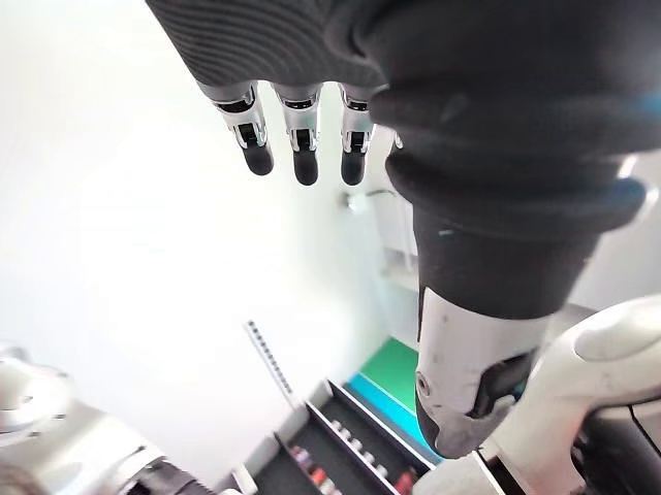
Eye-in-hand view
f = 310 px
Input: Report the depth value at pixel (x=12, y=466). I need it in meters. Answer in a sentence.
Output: From where the picture was taken, pixel (x=12, y=466) is about 0.216 m away.
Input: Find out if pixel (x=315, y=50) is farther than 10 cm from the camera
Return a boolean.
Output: False
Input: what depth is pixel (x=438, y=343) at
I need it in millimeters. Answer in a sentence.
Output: In this image, the depth of pixel (x=438, y=343) is roughly 94 mm.
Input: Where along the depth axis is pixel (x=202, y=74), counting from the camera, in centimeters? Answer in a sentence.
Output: The distance between the lens and pixel (x=202, y=74) is 8.9 cm.
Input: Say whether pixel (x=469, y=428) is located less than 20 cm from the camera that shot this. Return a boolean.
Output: True
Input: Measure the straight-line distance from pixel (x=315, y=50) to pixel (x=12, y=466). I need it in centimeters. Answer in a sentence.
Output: The real-world distance between pixel (x=315, y=50) and pixel (x=12, y=466) is approximately 33.3 cm.
